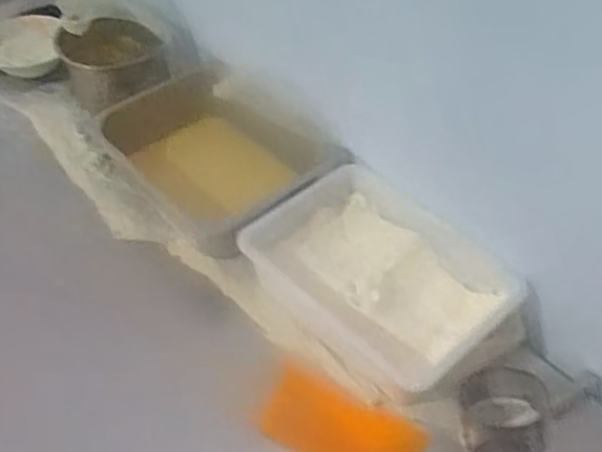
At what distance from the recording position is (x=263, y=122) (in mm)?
1081

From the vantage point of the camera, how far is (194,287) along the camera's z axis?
1.015 meters

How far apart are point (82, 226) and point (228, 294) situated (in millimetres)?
275

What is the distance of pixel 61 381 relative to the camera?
3.267 ft

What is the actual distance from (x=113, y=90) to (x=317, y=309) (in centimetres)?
53.6

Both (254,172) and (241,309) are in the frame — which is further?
(254,172)

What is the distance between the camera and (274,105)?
1039mm

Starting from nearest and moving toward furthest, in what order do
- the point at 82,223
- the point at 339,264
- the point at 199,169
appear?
the point at 339,264 → the point at 82,223 → the point at 199,169

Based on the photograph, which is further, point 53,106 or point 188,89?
point 53,106

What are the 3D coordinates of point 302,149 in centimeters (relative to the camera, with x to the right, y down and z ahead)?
(0.2, -11.6, 108.4)

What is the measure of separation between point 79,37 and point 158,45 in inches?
5.67

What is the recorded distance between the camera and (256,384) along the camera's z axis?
93.6 cm

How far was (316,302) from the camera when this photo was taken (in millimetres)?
947

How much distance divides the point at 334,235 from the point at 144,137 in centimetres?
34.8

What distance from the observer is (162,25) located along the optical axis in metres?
1.306

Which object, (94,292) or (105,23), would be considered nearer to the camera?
(94,292)

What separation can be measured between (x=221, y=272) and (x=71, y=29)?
0.549 meters

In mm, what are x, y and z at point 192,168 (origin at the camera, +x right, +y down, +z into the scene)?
(-186, -98, 1221)

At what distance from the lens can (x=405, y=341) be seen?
2.992 feet

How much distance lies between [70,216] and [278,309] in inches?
15.08

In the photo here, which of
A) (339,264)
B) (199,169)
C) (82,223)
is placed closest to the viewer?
(339,264)

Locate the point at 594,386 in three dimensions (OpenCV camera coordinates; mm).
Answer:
(366, 200, 898)

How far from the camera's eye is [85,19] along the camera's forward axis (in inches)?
47.72
